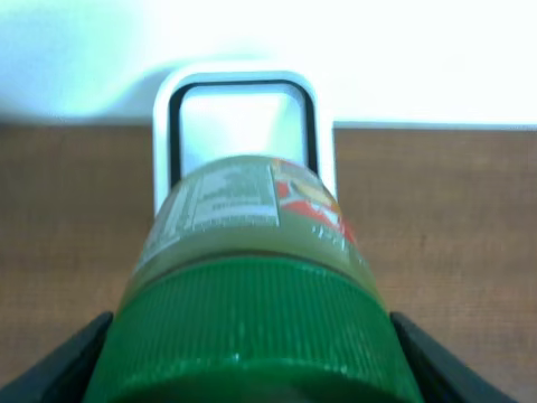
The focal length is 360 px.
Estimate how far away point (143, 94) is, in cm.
26.0
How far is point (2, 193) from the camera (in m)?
0.26
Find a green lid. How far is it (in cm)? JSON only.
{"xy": [252, 328], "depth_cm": 6.0}
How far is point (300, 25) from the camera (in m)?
0.21
